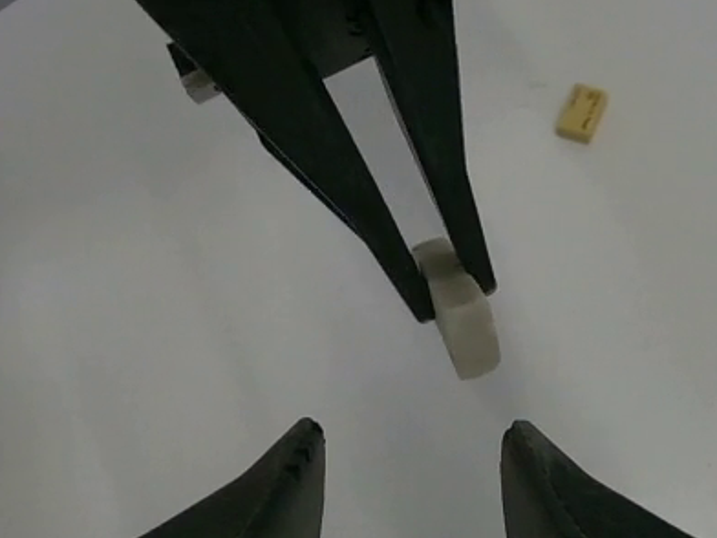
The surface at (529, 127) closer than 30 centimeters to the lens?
nope
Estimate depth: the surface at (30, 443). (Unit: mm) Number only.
490
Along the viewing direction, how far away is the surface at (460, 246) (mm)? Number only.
182
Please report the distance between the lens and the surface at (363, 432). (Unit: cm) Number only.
42.1
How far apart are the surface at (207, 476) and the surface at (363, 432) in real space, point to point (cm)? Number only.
10.2
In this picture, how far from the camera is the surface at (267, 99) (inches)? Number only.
6.1
